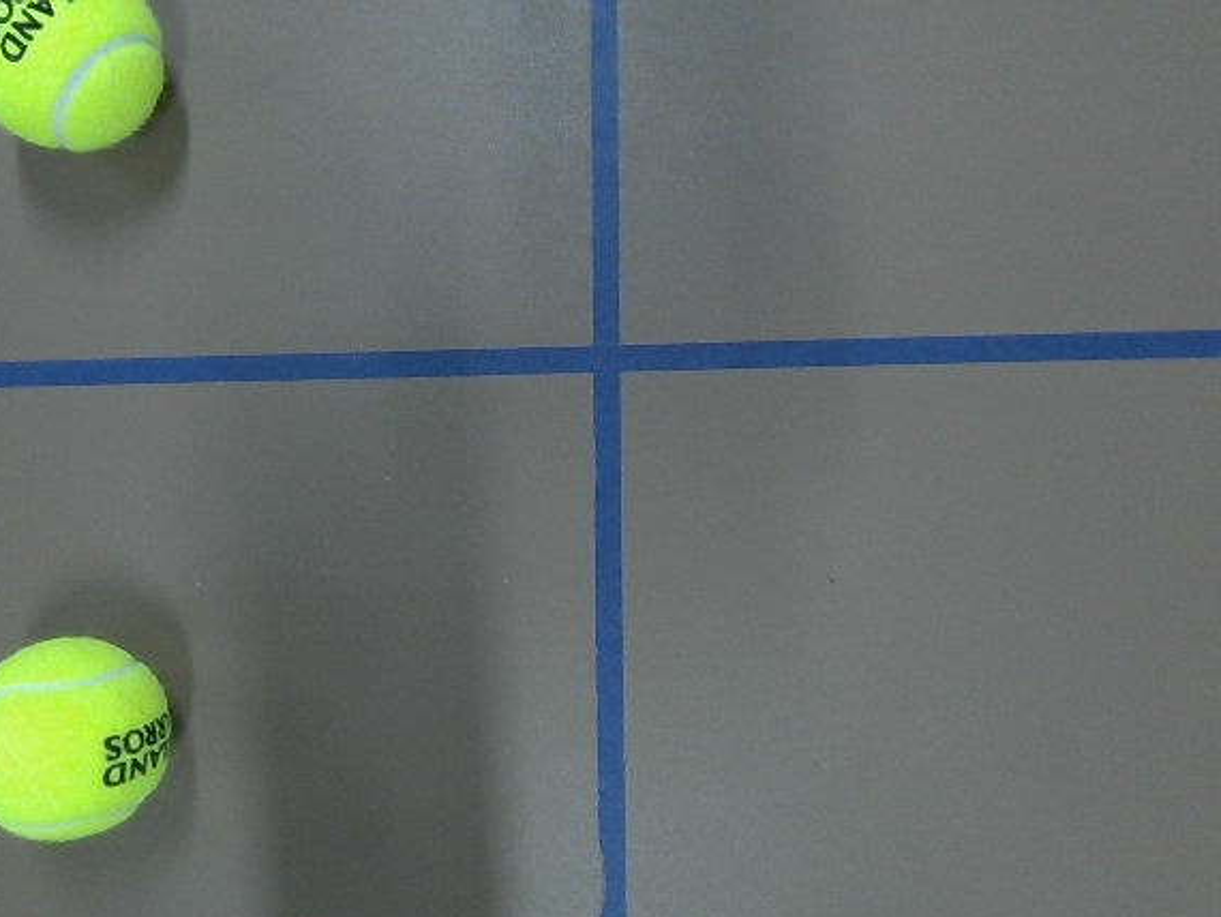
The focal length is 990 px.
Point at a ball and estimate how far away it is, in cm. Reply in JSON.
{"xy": [67, 729], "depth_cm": 32.0}
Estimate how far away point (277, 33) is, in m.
0.385
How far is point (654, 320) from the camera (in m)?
0.373
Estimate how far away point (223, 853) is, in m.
0.378
